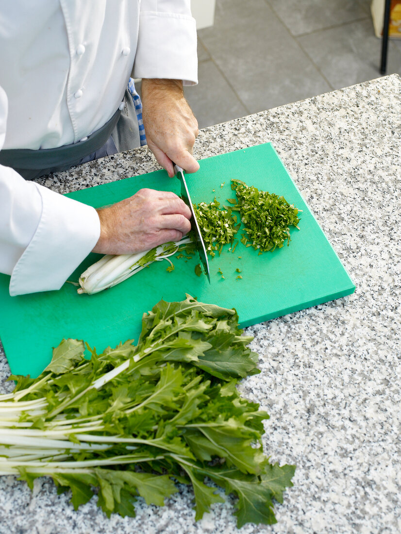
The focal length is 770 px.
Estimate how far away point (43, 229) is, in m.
1.133
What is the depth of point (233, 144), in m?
1.366
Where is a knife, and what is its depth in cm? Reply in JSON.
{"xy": [193, 220], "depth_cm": 121.3}
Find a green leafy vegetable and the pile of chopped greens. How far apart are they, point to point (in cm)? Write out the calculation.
Green leafy vegetable: pixel (128, 265), depth: about 120.7 cm
Pile of chopped greens: pixel (263, 217), depth: about 122.5 cm
Gap in the image plane: about 22.7 cm
Depth gap = 122.5 - 120.7 = 1.8 cm
Distance = sqrt(gap in the image plane^2 + depth gap^2) = sqrt(22.7^2 + 1.8^2) = 22.8 cm
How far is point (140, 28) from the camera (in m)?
1.306
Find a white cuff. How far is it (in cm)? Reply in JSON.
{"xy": [55, 244], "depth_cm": 114.8}
